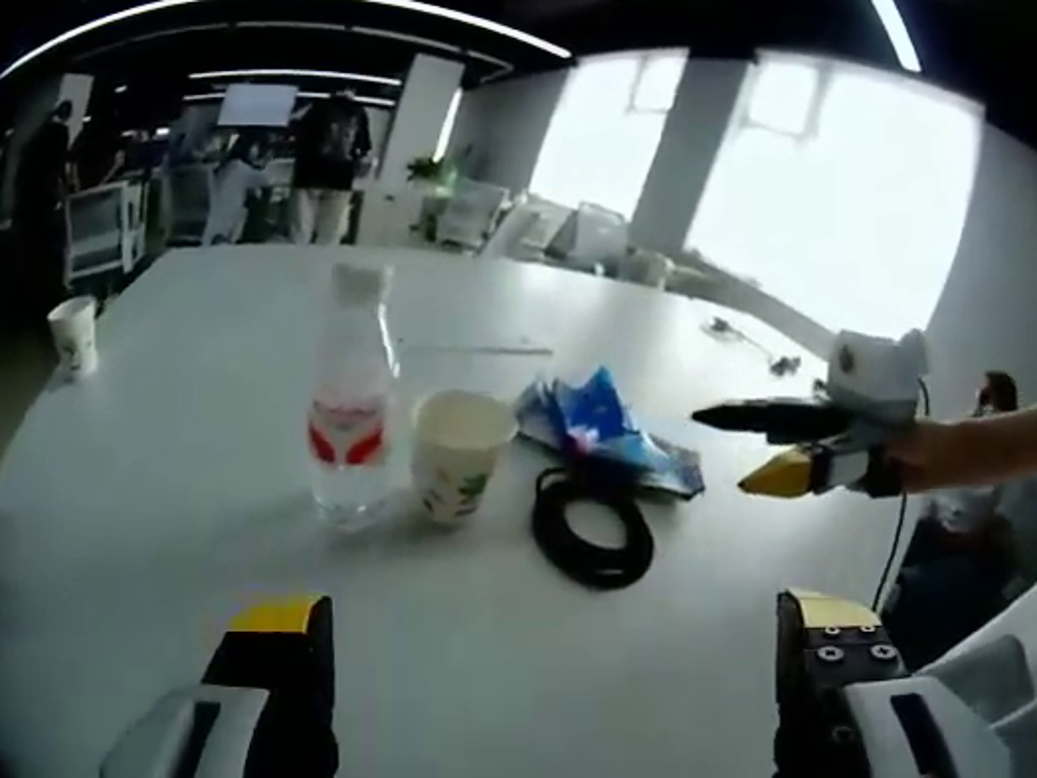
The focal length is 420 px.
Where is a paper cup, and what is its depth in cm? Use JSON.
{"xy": [458, 458], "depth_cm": 25.5}
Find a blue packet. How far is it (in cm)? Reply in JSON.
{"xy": [598, 426], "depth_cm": 43.1}
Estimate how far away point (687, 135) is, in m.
2.395
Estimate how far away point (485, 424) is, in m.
0.302
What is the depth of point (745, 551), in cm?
36.8
